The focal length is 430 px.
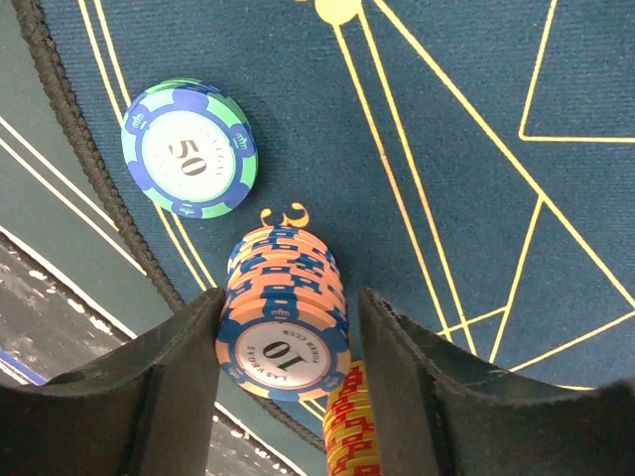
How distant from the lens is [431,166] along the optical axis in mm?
133

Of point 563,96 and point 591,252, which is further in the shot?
point 591,252

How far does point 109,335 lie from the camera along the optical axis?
0.636ft

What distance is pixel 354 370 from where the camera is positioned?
6.96 inches

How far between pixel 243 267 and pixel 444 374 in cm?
7.7

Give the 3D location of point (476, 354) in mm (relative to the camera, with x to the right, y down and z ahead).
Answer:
(63, 46, 172)

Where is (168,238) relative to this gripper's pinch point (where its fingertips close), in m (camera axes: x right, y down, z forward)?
(-0.046, -0.028, 0.009)

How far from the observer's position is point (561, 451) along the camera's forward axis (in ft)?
0.14

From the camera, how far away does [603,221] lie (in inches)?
5.42

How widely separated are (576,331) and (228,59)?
0.502ft

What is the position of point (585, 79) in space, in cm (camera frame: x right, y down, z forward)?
(7.1, -4.2, 11.7)

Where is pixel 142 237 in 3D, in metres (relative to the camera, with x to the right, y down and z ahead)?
(-0.066, 0.000, 0.157)

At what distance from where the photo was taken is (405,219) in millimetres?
144

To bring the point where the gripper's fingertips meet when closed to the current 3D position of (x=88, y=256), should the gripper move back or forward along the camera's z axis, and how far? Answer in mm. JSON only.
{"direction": "forward", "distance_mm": 23}

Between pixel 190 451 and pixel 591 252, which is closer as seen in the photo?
pixel 190 451

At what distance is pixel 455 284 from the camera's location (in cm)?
15.5

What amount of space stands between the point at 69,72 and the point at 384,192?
0.10m

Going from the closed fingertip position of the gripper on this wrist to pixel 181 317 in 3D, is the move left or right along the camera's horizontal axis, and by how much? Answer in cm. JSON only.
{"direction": "left", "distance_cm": 2.6}

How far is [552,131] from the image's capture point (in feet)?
0.41

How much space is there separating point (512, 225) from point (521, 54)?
0.05 meters

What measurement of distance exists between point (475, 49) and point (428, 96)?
0.054 feet

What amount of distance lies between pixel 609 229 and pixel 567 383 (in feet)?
0.23

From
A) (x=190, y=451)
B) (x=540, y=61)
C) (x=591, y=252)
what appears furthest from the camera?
(x=591, y=252)

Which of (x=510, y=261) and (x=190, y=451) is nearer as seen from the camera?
(x=190, y=451)

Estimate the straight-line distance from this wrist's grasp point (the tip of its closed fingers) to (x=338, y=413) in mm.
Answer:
47

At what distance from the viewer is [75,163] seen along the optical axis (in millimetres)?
148

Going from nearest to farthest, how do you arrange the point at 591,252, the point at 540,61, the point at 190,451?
the point at 190,451 → the point at 540,61 → the point at 591,252
